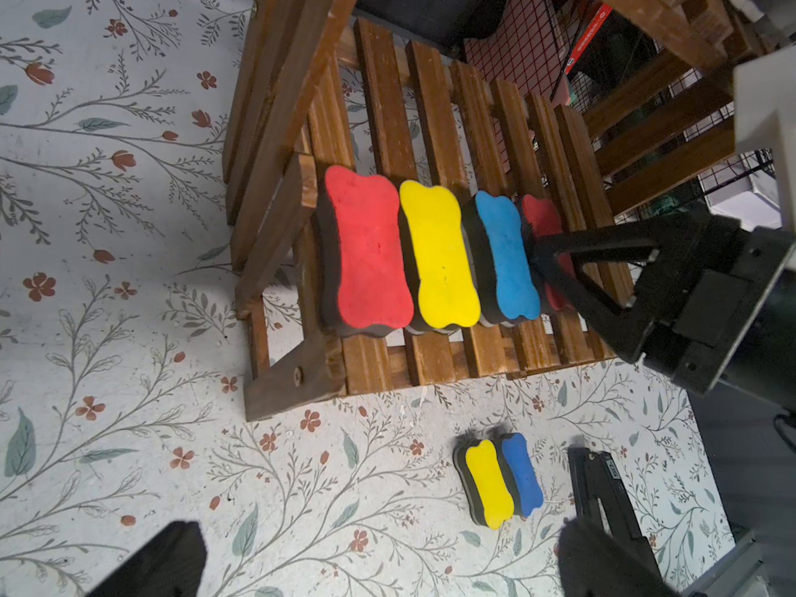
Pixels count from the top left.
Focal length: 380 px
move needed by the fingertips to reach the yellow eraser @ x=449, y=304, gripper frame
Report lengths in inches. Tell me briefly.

1.4 inches to the right, 0.6 inches up and 4.0 inches forward.

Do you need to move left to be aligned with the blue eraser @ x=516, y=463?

No.

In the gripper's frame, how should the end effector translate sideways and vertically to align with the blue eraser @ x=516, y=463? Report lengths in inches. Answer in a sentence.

It's 5.4 inches to the right and 7.4 inches down in the gripper's frame.

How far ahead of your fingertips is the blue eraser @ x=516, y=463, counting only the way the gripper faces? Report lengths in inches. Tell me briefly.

Approximately 8.1 inches.

